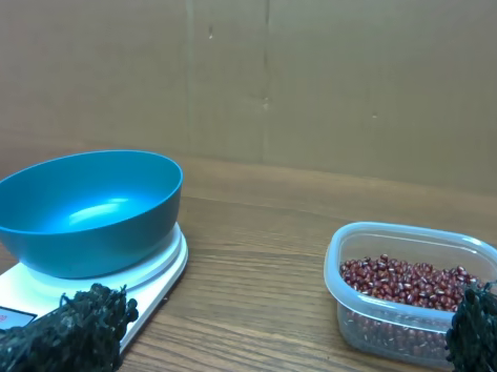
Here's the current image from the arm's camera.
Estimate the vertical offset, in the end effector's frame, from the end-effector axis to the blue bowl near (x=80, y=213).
down: 0.118 m
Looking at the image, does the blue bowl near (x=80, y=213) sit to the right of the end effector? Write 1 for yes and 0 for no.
0
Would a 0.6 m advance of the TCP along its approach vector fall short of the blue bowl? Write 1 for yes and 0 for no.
0
